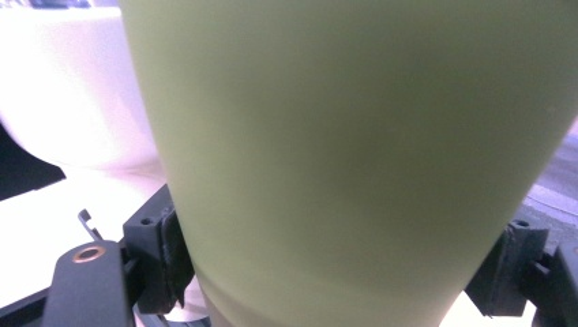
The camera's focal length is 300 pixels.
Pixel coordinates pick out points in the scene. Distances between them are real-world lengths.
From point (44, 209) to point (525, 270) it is four hundred thirty-two millimetres.
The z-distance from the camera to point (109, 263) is sixty-one millimetres.
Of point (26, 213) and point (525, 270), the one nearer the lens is point (525, 270).
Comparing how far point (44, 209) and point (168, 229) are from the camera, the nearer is point (168, 229).
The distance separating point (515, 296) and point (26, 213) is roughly four hundred thirty-nine millimetres.
